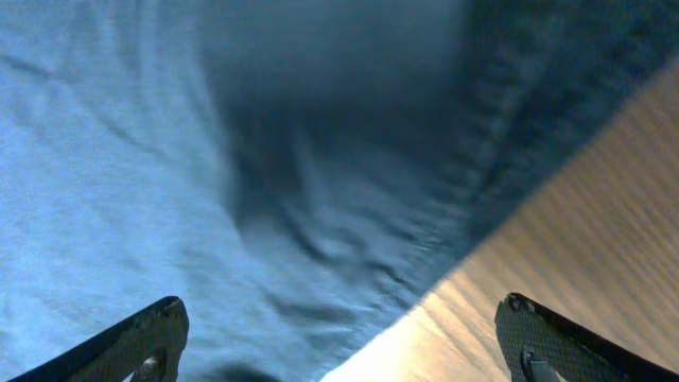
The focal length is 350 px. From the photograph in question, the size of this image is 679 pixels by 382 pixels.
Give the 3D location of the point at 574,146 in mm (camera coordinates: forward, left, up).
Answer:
(107, -72, 14)

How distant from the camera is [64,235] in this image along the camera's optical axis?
0.437ft

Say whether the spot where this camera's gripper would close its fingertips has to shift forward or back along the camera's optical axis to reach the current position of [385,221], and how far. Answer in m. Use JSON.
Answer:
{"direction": "forward", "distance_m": 0.024}

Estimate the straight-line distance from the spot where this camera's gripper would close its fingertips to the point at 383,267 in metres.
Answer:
0.035

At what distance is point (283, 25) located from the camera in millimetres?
101

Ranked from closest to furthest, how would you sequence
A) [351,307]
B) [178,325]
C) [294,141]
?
[178,325]
[294,141]
[351,307]

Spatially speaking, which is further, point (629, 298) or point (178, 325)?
point (629, 298)

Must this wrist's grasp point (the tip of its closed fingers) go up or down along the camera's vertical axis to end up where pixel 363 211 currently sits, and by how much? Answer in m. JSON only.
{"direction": "up", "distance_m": 0.027}

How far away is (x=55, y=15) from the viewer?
106mm

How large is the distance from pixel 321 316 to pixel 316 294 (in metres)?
0.011

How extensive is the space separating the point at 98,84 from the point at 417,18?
104 millimetres

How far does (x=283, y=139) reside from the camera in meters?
0.112

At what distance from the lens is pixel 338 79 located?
0.104 m

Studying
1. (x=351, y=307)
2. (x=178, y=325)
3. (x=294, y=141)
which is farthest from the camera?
(x=351, y=307)

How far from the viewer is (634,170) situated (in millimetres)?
108

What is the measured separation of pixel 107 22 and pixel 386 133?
0.093m

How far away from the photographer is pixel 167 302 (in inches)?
3.35

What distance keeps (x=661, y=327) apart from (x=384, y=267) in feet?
0.343

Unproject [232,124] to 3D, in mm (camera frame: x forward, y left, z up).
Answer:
(112, 36, 22)

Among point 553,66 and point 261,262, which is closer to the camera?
point 553,66

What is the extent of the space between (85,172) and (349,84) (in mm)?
101

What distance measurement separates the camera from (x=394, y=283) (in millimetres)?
128

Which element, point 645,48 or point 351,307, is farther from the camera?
point 351,307

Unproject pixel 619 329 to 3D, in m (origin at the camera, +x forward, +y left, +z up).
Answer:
(0.128, -0.104, -0.052)

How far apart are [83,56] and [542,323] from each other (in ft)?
0.496

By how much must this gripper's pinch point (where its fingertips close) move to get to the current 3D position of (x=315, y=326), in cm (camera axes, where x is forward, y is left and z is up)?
(4.1, 1.0, -2.0)

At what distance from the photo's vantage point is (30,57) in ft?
0.366
